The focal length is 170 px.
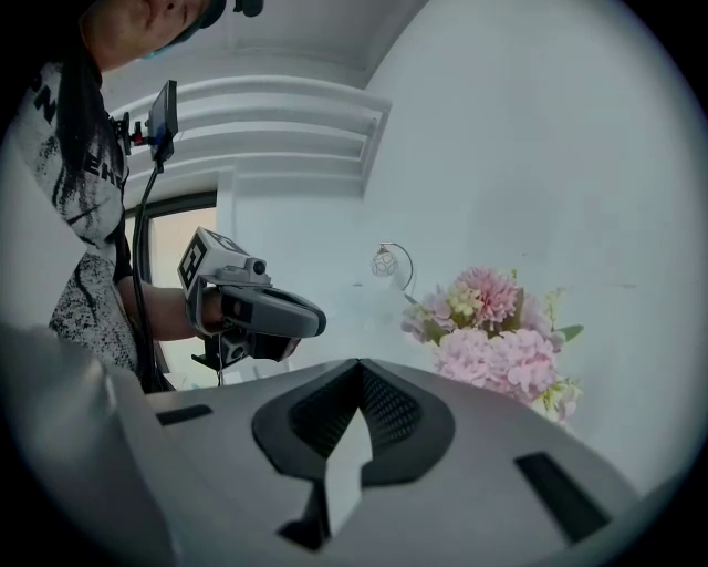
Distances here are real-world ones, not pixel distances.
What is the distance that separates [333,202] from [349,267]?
0.50 m

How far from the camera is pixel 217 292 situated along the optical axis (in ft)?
0.47

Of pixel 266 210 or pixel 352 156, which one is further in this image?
pixel 352 156

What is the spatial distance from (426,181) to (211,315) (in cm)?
81.9

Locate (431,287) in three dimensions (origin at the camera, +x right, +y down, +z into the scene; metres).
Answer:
(0.329, 0.032, 0.704)

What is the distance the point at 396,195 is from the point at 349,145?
0.71 meters

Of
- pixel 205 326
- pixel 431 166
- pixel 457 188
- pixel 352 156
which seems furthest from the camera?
pixel 352 156

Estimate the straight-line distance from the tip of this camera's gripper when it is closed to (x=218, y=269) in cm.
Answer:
16.4

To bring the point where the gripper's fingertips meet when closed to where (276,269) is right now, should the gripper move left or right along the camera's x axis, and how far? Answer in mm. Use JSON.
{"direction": "left", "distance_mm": 537}

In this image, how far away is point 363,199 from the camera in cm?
121.8

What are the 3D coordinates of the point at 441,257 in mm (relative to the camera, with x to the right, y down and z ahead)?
(342, -92, 634)

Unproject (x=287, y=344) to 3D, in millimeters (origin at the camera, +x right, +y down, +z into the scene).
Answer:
(-79, 73, 173)

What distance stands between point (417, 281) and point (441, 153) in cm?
57.4

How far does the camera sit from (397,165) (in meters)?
0.79

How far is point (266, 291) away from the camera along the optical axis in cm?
17.6

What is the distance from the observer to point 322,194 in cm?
112.8

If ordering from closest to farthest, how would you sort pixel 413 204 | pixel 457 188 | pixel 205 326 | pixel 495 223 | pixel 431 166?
pixel 205 326 → pixel 495 223 → pixel 457 188 → pixel 431 166 → pixel 413 204

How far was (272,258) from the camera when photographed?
1.03m

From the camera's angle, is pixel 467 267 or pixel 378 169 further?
pixel 378 169

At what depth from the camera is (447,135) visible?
479 mm

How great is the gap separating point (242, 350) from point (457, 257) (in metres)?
0.67

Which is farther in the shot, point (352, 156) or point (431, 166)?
point (352, 156)

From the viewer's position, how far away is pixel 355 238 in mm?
1240

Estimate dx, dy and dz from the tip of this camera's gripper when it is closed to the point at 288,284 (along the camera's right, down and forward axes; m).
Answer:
(-0.464, -0.027, 0.976)

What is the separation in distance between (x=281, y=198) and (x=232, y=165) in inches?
16.81

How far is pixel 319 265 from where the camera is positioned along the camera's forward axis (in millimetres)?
1153
